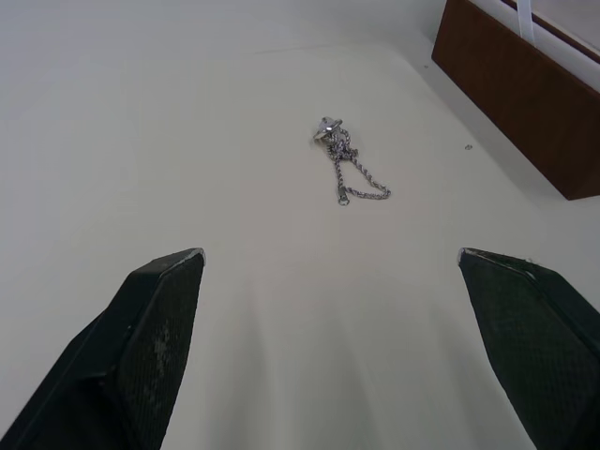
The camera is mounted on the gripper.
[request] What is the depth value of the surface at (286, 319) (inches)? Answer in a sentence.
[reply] Relative to the camera, the surface at (286, 319) sits at a depth of 6.1 inches.
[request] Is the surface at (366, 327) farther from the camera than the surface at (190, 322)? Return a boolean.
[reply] True
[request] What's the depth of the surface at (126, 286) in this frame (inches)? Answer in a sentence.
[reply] The distance between the camera and the surface at (126, 286) comes out to 2.8 inches.
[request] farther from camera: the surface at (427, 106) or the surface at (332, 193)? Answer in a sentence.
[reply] Of the surface at (427, 106) and the surface at (332, 193), the one sitting further away is the surface at (427, 106).
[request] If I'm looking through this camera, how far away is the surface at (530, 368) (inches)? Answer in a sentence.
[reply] The surface at (530, 368) sits 2.8 inches from the camera.
